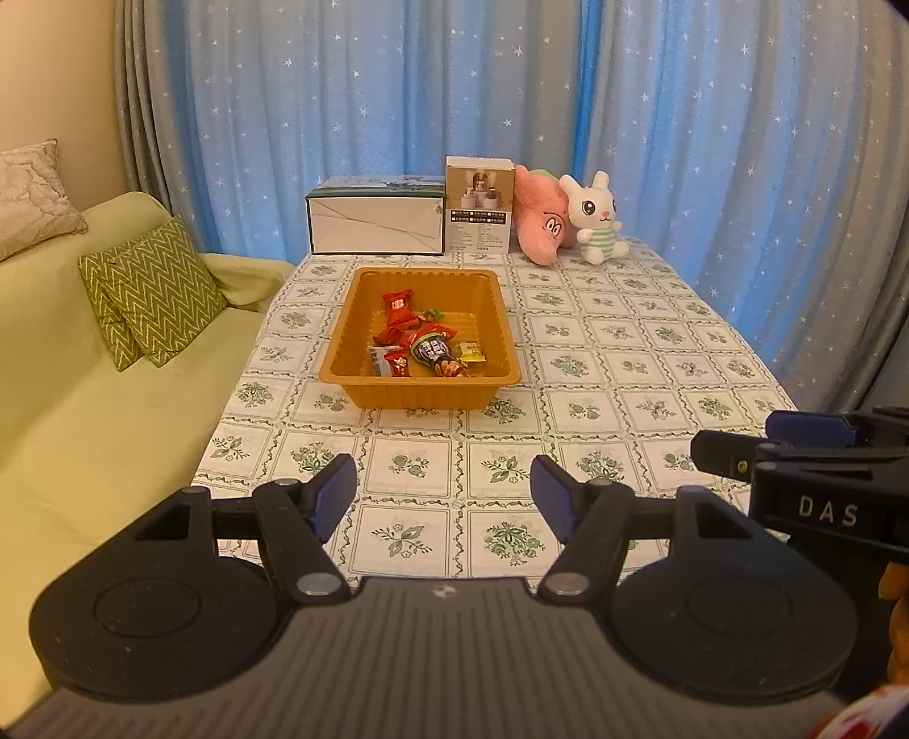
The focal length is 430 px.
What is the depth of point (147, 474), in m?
0.757
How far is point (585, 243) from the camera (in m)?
0.805
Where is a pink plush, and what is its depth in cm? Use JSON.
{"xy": [541, 203], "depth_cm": 80.9}
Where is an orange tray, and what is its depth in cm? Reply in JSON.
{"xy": [468, 296], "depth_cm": 65.0}
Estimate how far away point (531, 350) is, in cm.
58.6
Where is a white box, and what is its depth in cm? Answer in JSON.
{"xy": [383, 214], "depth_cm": 78.5}
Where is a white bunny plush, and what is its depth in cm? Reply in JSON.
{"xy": [591, 206], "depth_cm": 77.0}
